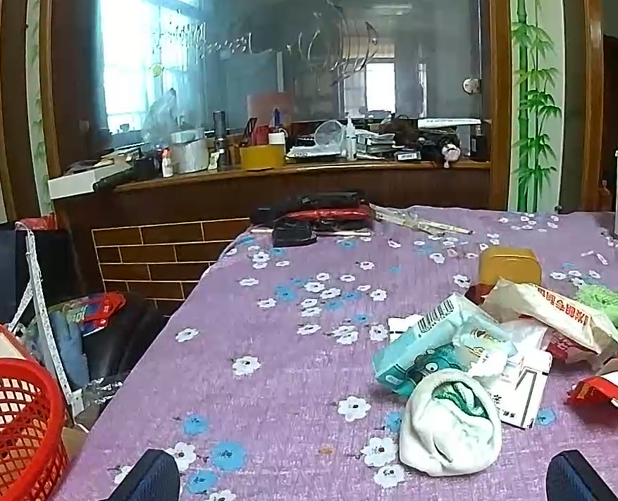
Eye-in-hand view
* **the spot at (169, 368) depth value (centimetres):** 35.4
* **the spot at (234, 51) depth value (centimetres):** 112.1
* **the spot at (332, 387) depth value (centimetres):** 31.3
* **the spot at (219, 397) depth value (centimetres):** 31.0
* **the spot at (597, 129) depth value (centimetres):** 89.5
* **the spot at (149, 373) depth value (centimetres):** 34.7
